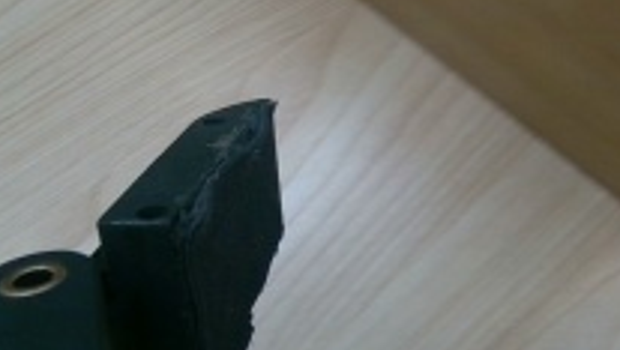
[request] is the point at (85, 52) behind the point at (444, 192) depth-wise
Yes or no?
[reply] Yes.
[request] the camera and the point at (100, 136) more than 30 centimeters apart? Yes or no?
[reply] No.
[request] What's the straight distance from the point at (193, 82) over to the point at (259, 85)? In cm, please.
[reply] 2.2 centimeters.
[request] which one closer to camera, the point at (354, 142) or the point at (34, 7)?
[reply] The point at (354, 142).
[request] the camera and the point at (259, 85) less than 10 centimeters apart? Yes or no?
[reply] No.
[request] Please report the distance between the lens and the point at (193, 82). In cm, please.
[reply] 22.5 centimeters.
